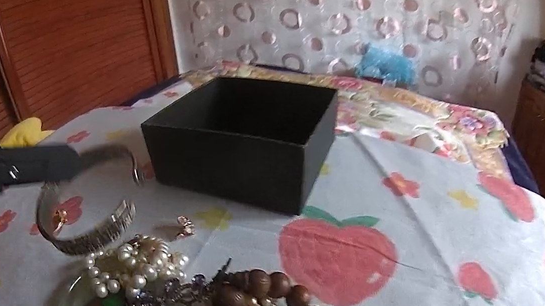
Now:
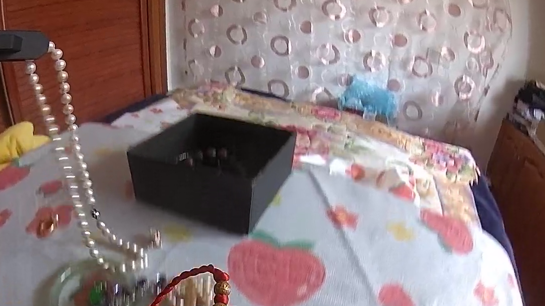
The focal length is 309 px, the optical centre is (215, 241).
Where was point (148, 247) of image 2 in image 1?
[177, 240]
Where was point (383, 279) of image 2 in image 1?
[458, 257]
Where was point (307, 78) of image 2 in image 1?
[321, 50]
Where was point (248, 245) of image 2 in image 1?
[301, 225]
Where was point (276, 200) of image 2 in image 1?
[324, 170]
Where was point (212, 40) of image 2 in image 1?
[219, 20]
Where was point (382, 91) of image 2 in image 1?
[399, 57]
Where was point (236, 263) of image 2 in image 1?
[289, 249]
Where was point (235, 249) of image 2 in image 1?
[286, 232]
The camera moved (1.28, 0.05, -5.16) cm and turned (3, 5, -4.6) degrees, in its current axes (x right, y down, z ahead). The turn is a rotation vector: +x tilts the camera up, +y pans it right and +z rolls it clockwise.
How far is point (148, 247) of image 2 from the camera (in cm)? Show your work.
In image 1: (177, 240)
Lens distortion: small
Without the rotation = (177, 240) rotated by (-3, -5, 4.6) degrees = (149, 252)
Shift in y = 252 - 247 = 5 px, too small to triangulate
Depth by eye ~ 25.9 cm
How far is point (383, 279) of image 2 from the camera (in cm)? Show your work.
In image 1: (458, 257)
Lens distortion: too large to triangulate
Depth by eye ~ 23.2 cm
